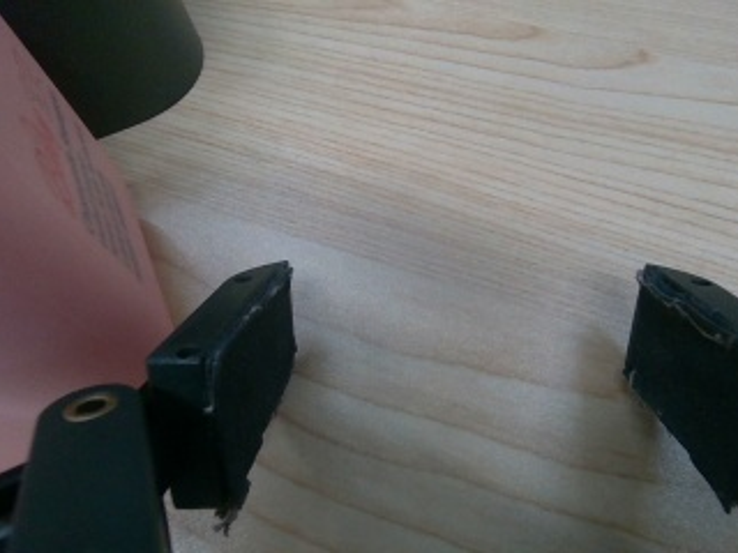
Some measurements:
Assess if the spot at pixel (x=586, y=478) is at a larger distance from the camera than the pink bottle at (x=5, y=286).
Yes.
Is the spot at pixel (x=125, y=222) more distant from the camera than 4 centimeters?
Yes.
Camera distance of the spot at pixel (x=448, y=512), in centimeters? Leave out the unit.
9.2
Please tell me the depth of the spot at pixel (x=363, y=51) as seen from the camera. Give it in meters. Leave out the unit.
0.153
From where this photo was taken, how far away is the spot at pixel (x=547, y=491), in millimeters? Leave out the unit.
92
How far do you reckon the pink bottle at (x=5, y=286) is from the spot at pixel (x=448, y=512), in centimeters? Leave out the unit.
7.8
